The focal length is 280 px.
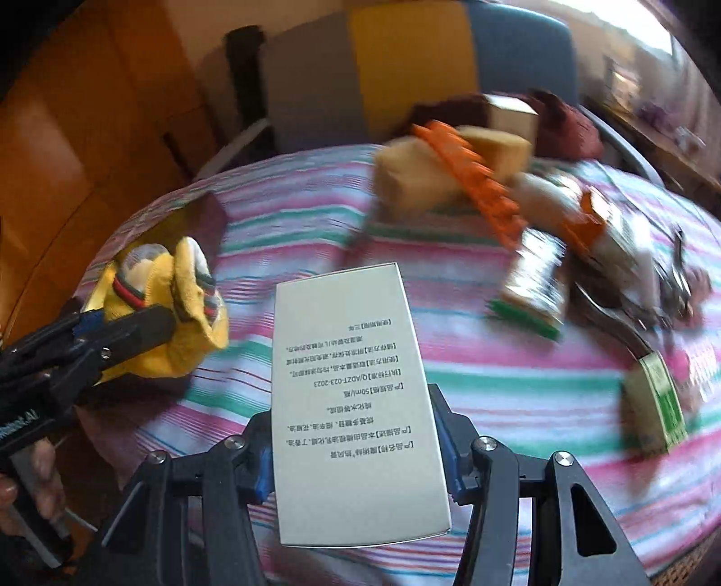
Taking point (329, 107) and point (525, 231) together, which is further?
point (329, 107)

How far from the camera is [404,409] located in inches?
2.99

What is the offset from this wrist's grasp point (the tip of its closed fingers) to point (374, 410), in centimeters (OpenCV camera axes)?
(0.4, -0.9, -5.2)

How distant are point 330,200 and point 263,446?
0.973 feet

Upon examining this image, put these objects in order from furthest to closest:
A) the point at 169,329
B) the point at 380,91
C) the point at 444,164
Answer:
the point at 380,91
the point at 444,164
the point at 169,329

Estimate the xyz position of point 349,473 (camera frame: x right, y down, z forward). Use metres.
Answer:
(-0.003, 0.044, 0.068)

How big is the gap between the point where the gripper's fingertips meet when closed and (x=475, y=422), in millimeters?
81

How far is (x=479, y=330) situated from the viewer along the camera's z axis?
186mm

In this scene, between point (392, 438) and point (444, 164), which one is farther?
point (444, 164)

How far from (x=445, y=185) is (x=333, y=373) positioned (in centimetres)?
19.9

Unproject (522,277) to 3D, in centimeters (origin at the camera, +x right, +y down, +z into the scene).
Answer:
(12.6, -2.9, 18.3)

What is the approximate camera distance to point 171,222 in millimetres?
341

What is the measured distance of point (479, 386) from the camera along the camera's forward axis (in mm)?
163

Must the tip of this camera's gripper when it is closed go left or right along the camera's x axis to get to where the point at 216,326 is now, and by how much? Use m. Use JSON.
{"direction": "left", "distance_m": 0.063}

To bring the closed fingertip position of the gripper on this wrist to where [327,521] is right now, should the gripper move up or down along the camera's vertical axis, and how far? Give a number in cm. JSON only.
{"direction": "down", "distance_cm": 2.0}

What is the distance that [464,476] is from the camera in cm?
6.6

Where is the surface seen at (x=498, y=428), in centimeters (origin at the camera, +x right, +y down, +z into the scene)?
(8.7, 7.0, 14.6)

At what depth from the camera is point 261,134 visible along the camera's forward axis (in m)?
0.831

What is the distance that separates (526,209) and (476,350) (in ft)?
0.496

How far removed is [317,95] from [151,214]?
665mm

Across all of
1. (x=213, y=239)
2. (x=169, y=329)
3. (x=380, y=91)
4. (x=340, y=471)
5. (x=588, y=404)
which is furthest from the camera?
(x=380, y=91)

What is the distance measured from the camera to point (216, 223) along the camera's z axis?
0.317 meters

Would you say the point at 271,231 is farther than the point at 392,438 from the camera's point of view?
Yes

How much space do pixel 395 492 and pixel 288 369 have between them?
5.0 cm

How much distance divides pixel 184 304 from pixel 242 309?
149 mm

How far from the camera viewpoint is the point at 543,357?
0.162m

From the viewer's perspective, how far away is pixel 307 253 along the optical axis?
26.6 centimetres
